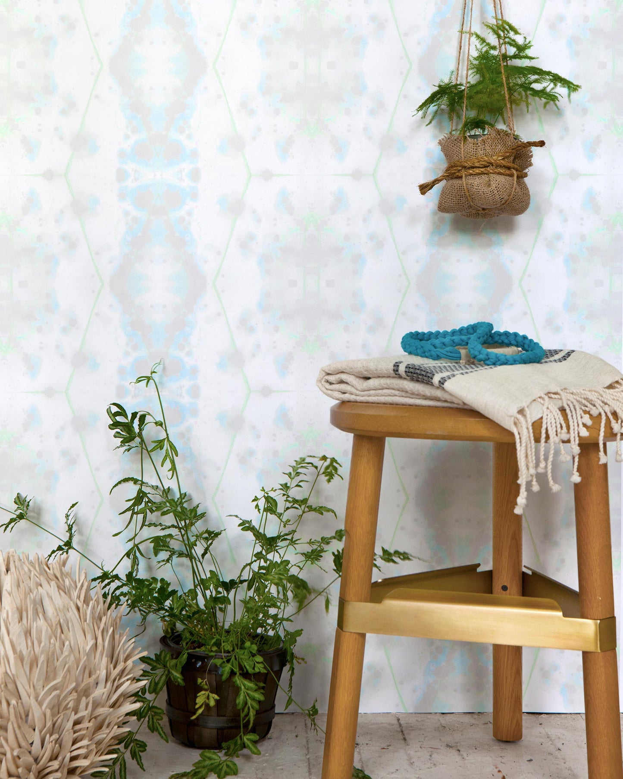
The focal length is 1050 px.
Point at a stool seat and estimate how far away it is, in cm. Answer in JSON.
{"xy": [436, 423], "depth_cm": 120.3}
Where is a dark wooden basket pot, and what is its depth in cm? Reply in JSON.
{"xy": [226, 704], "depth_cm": 139.9}
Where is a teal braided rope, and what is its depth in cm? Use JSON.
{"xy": [474, 345], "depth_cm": 127.7}
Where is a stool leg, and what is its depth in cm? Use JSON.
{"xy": [514, 586], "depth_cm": 140.0}
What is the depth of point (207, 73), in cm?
154.4
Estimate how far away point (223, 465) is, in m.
1.564
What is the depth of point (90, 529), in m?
1.566
